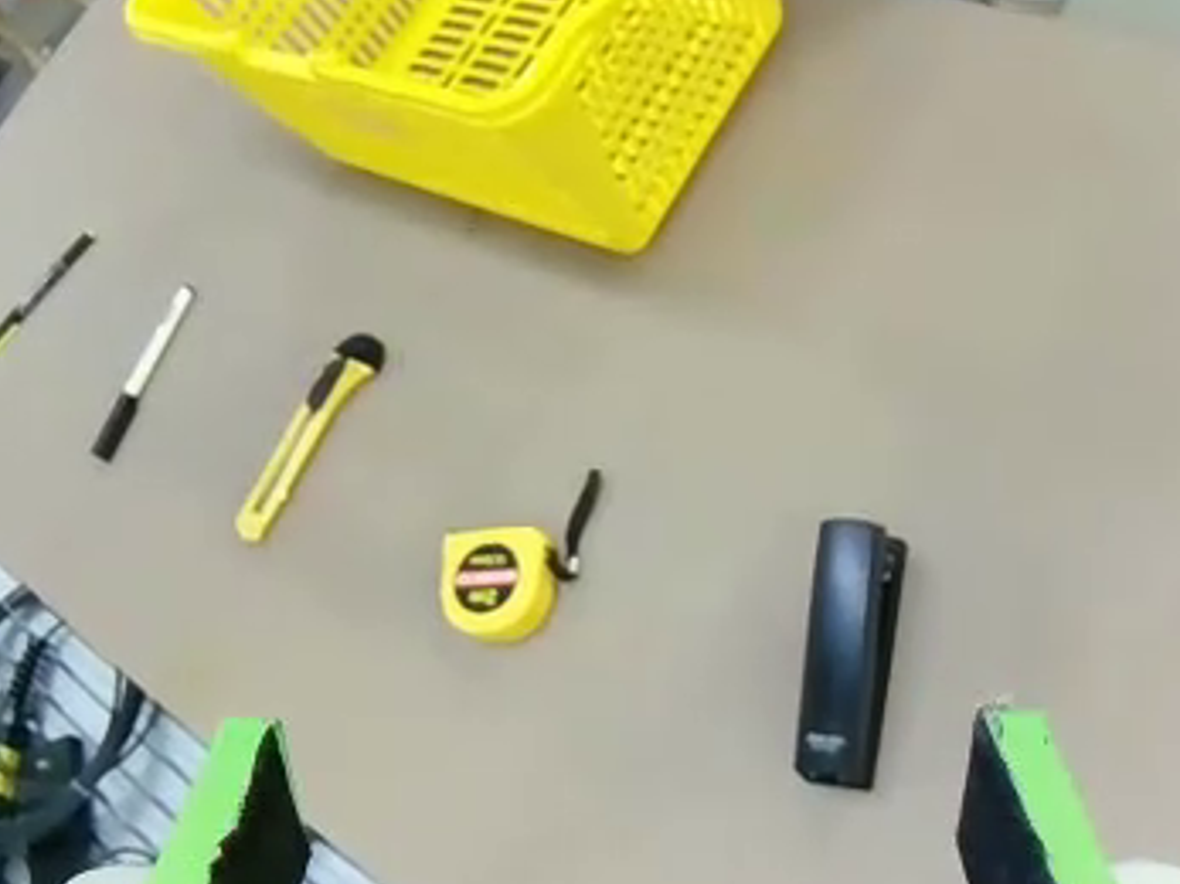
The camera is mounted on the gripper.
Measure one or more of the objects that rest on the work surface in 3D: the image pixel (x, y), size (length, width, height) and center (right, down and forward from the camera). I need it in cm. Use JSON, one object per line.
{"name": "black stapler", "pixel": [858, 569], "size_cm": [11.0, 3.6, 5.3], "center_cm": [11.7, 9.9, 53.3]}
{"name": "yellow tape measure", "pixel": [498, 583], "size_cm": [9.8, 6.5, 2.4], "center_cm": [-3.0, 6.6, 63.5]}

